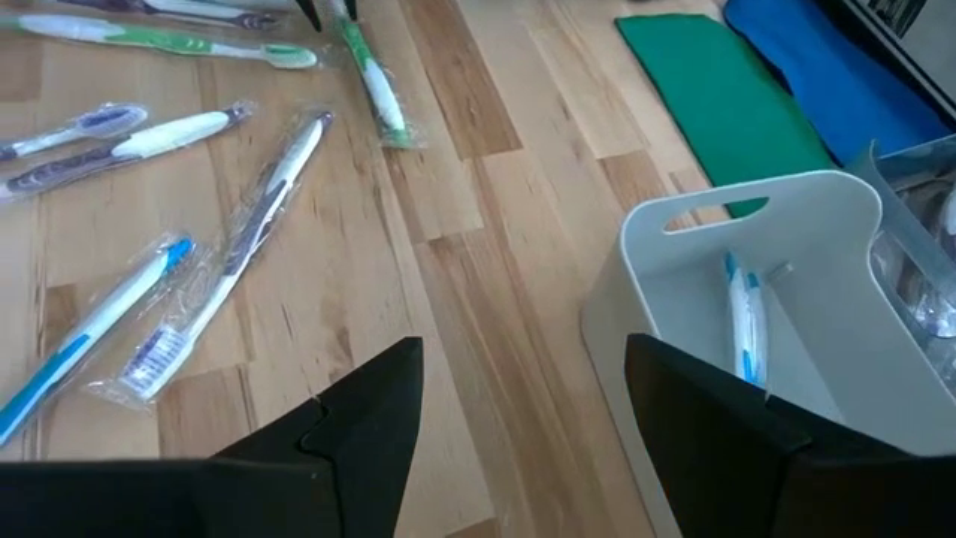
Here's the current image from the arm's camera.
### Compute the up-down displacement of the thin green-and-white toothbrush seen at <78, 29> from the gripper's pointing axis in the gripper's own frame. In centimeters, please. Answer in a sentence.
I'd say 9.0 cm up.

### To point the jaws dead-on at the blue-and-white toothbrush seen at <64, 360>, how much should they move horizontally and vertically in the end effector's frame, in centimeters? Tell me briefly.
About 19.5 cm to the left and 5.5 cm down.

### Work out how far the gripper fingertips are from the white bin seen at <847, 366>. In centimeters, please. Tell me briefly.
Estimated at 22.6 cm.

### The thin green-and-white toothbrush seen at <78, 29> — how far ahead of the fingertips along the approach axis, in centimeters? Tell me briefly.
23.2 cm along the approach axis.

### Which way must you shift to be aligned with the thin green-and-white toothbrush seen at <78, 29>: left or right? Tell me briefly.
Left, as far as I can tell.

### Please estimate how far the blue-and-white toothbrush seen at <64, 360> lies ahead of the gripper tips along its pointing axis. In centimeters, please. Tell me briefly.
8.4 cm or so.

